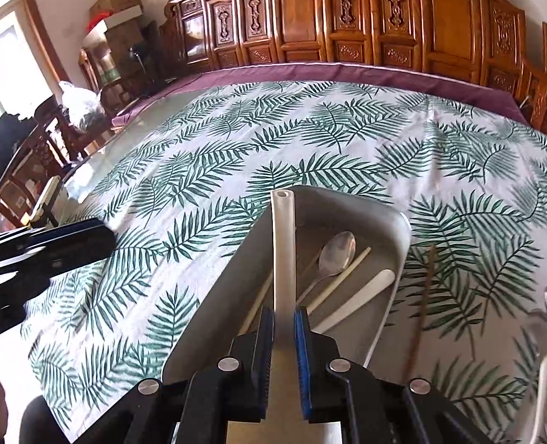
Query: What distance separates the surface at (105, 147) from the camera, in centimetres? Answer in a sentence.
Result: The surface at (105, 147) has a depth from the camera of 64.9cm.
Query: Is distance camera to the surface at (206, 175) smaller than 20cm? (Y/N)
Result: N
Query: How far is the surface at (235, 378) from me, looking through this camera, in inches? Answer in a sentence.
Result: From the viewpoint of this photo, the surface at (235, 378) is 2.7in away.
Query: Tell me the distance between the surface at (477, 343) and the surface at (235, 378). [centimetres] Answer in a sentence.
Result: A string stretched from the surface at (477, 343) to the surface at (235, 378) would measure 20.7cm.
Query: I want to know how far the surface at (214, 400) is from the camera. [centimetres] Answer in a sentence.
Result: The surface at (214, 400) lies at roughly 5.8cm from the camera.
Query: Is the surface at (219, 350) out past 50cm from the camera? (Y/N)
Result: N
